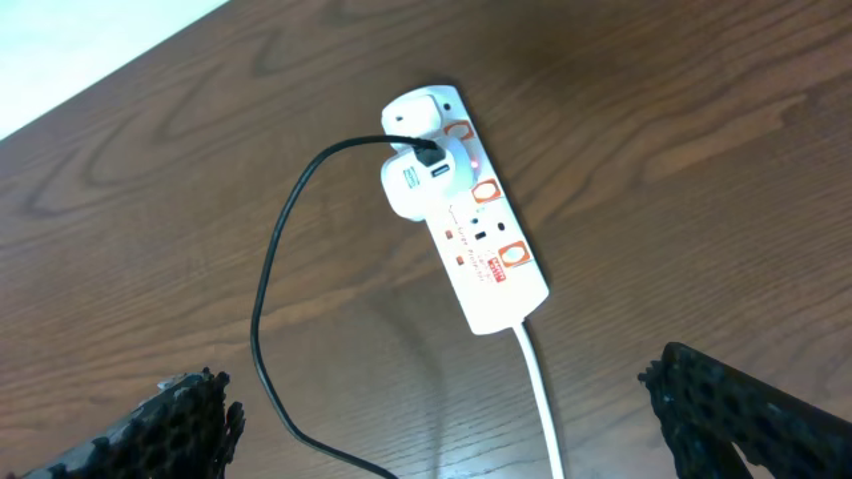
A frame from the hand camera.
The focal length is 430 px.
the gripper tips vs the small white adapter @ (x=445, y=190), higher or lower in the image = lower
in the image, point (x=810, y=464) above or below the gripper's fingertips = below
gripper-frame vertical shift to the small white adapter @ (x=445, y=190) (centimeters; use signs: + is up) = -3.1
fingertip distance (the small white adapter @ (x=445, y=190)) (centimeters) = 23.8
